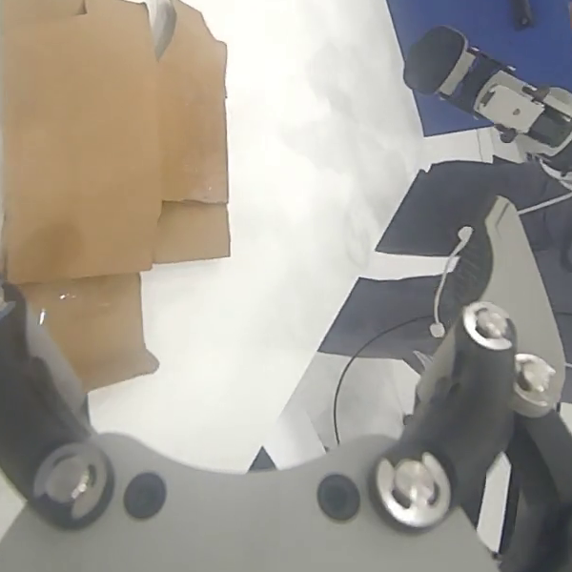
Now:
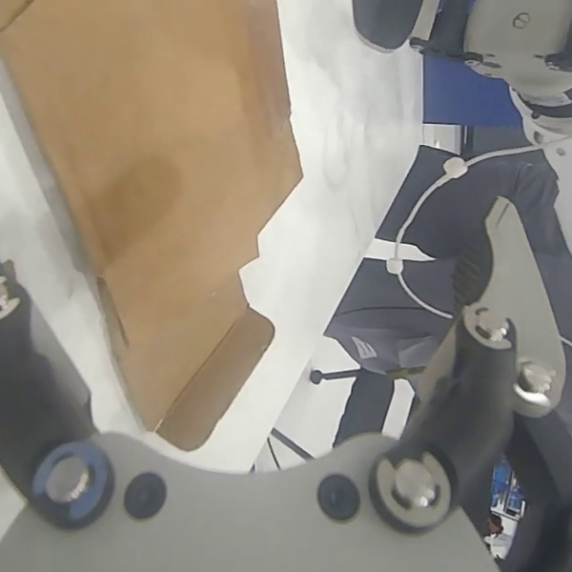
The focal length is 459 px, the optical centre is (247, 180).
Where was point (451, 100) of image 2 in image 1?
[453, 112]
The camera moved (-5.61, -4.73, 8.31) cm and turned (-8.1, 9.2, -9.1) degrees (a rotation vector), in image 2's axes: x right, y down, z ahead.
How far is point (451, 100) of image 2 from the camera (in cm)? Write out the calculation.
Match in image 1: (453, 112)
Lens distortion: small
Without the rotation = (453, 112) rotated by (8.1, -9.2, 9.1) degrees = (387, 77)
Disparity in x = 387 - 451 = -64 px
Pixels from centre = 387 - 247 = 140 px
Depth = (focal length * move right - pixels from centre * move ahead) / disparity = (459 * (-5.61) - 140 * 8.31) / (-64) = (-2574.99 - 1163.4) / (-64) = -3738.39 / (-64) = 58.4 cm
